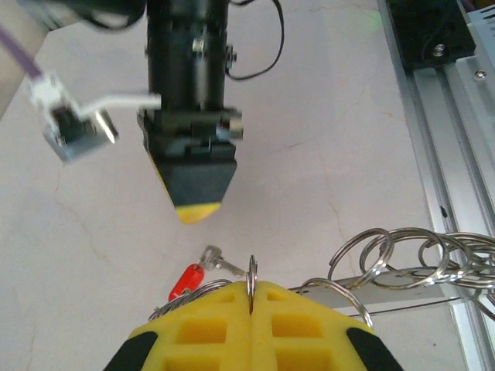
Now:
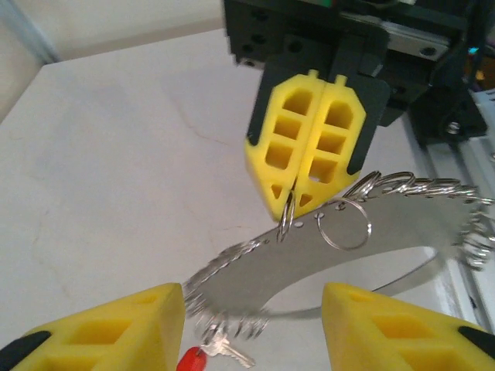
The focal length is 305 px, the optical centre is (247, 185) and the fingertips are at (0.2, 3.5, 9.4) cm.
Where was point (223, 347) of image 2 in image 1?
[218, 263]
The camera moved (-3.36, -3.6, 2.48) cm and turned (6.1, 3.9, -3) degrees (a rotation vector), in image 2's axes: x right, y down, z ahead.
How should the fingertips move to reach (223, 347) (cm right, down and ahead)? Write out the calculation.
In image 1: (218, 263)
Lens distortion: small
Corrected for the turn = (218, 263) rotated by (-6.1, -3.9, 3) degrees = (190, 297)
Parallax in y = 297 - 347 = -50 px
Pixels from centre = 297 - 185 = 112 px
Depth = (focal length · move down - pixels from centre · move ahead) / parallax = (305 · (-3.6) - 112 · 2.48) / (-50) = (-1098 - 277.76) / (-50) = -1375.76 / (-50) = 27.5 cm
Right of the camera ≈ -2.2 cm
Down from the camera ≈ 14.8 cm
Offset = (right, down, depth) - fingertips = (-2.2, 14.8, 27.5) - (0.2, 3.5, 9.4) = (-2.4, 11.3, 18.1) cm
Between the fingers? no
